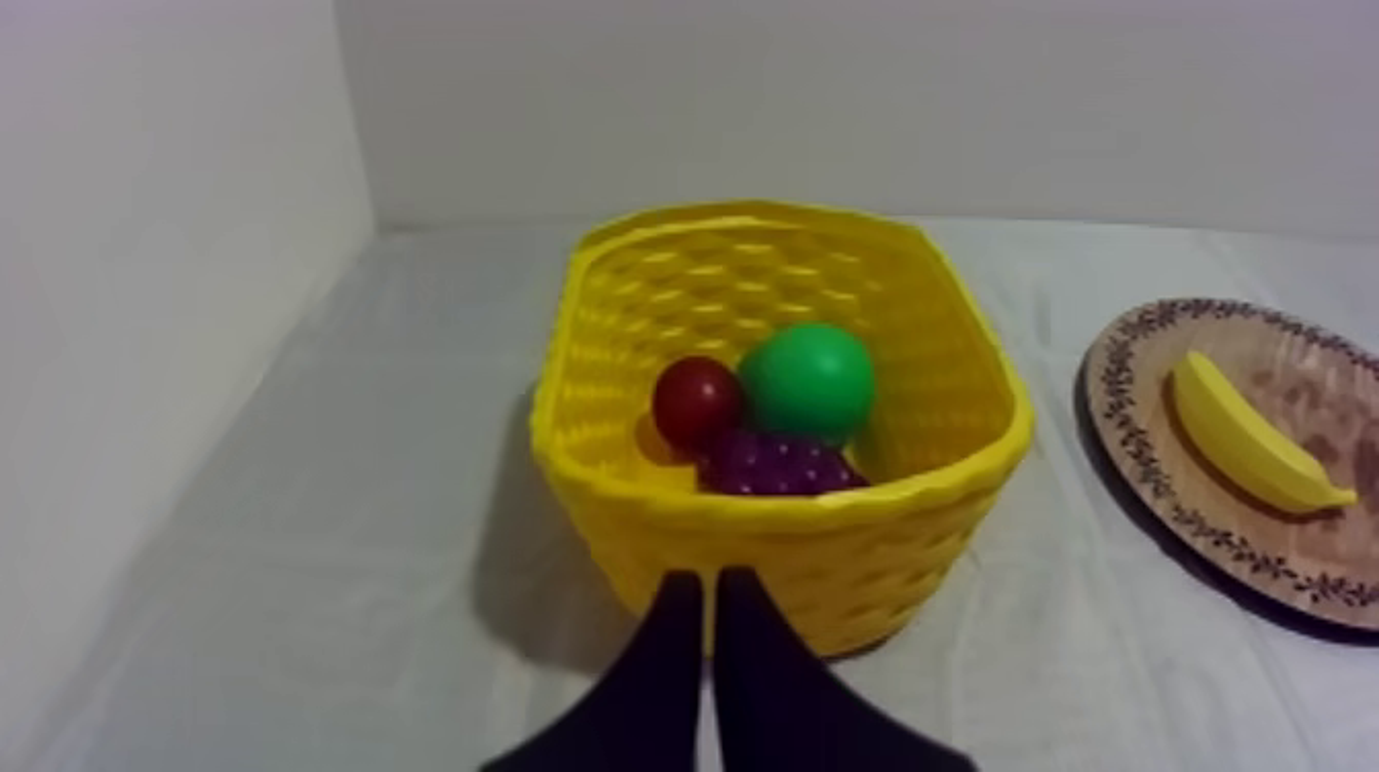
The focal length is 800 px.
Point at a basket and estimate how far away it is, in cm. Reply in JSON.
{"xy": [821, 557], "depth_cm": 25.8}
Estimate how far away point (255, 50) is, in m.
0.497
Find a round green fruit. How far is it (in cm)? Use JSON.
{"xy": [807, 380], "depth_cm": 39.8}
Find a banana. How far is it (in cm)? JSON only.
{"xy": [1252, 436], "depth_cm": 36.8}
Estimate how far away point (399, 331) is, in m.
0.576
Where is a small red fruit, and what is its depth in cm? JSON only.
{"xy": [698, 397], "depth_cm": 40.9}
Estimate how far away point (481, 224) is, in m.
0.720
